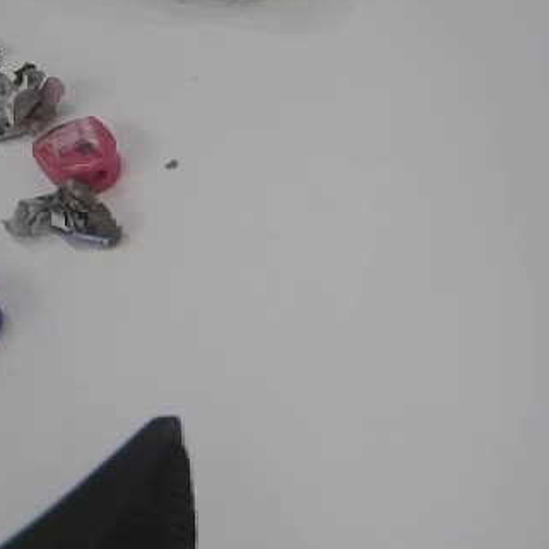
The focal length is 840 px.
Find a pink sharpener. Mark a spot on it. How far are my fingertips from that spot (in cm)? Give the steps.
Where the fingertips would meet: pixel (384, 436), depth ≈ 12.1 cm
Pink sharpener: pixel (76, 149), depth ≈ 42.7 cm
Forward = object depth - fingertip depth = 42.7 - 12.1 = 30.6 cm
Right of the fingertips ≈ -15.9 cm
Down from the fingertips ≈ -8.2 cm
Distance = √(forward² + right² + down²) = √(30.6² + (-15.9)² + (-8.2)²) = 35.4 cm
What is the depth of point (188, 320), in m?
0.391
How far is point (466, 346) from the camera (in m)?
0.393
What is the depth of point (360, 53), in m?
0.516
